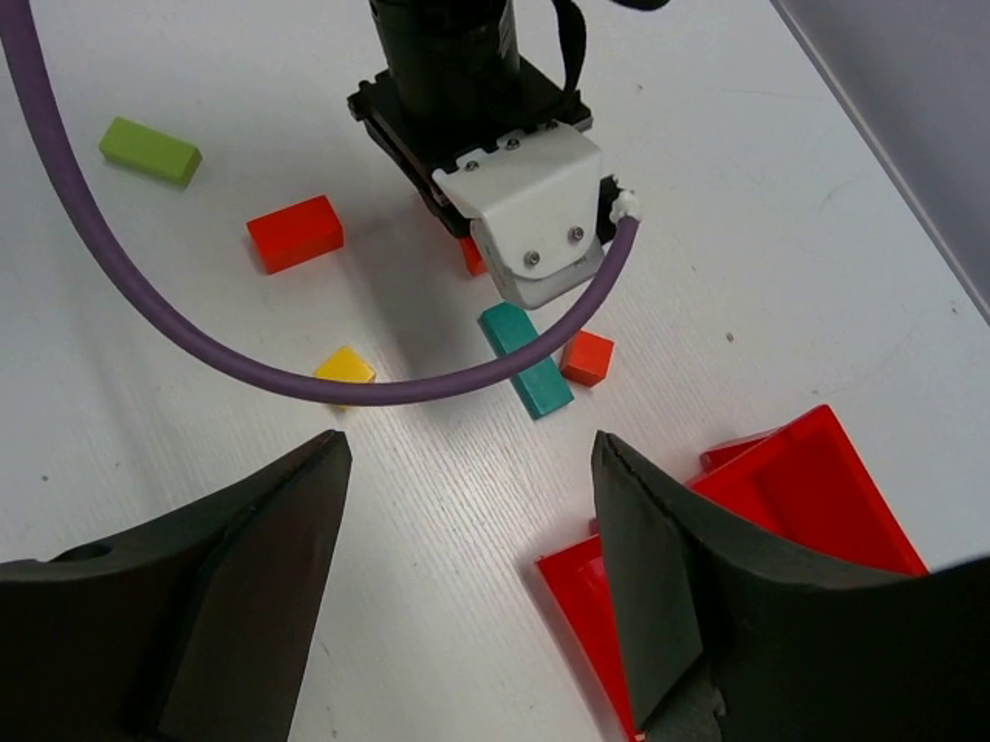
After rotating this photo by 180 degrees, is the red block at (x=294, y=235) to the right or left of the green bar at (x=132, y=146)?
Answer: left
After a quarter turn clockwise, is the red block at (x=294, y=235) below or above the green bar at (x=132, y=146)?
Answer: below
